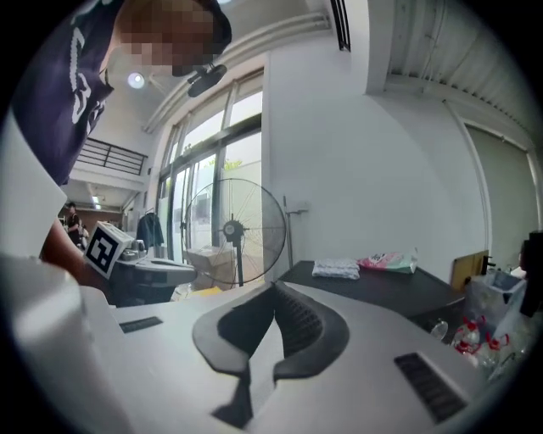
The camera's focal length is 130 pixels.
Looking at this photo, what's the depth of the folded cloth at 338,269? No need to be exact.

49 cm

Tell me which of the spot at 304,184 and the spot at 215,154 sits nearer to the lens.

the spot at 304,184

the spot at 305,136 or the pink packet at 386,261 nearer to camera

the pink packet at 386,261

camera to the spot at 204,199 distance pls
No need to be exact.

198 cm

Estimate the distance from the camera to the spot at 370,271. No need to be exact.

45 cm

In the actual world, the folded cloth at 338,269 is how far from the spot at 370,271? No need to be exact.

14 cm

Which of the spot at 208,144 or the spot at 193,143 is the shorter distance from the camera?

the spot at 208,144

